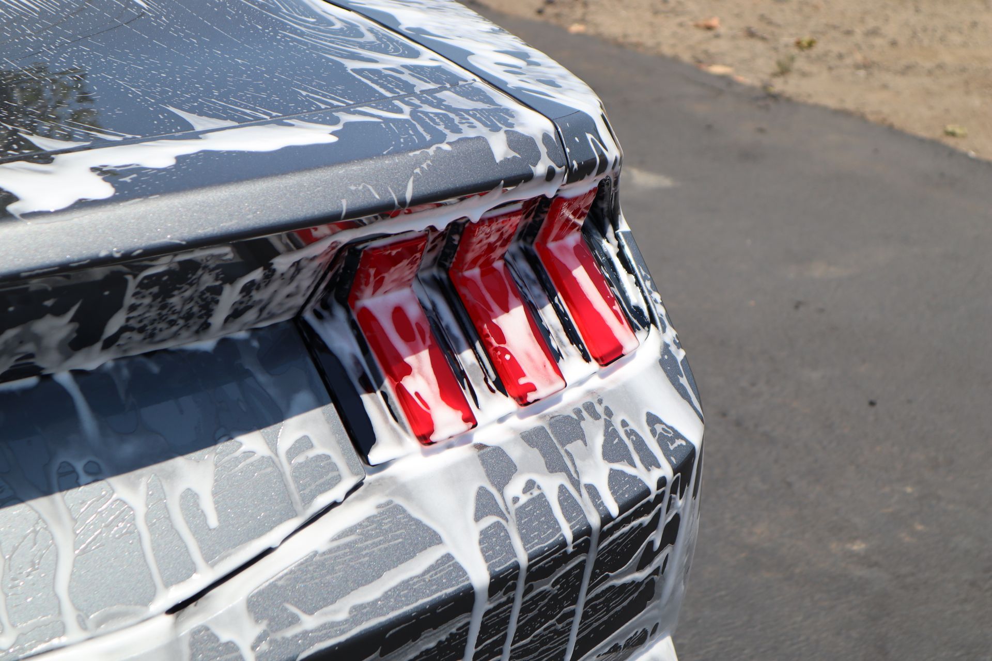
| the tail light housing at pixel (467,313) distance from viewpoint | 4.7ft |
